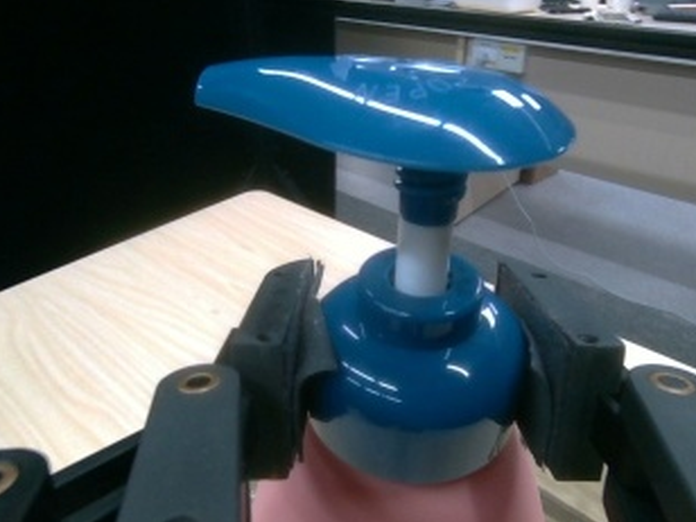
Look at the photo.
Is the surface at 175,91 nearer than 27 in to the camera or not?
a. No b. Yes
a
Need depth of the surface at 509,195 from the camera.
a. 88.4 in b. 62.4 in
a
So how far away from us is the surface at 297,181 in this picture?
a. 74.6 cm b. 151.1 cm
b
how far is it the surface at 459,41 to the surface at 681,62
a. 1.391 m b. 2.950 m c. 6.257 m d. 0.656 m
d
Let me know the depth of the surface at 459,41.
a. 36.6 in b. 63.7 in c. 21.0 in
b
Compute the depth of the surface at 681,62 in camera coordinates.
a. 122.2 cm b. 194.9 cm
a
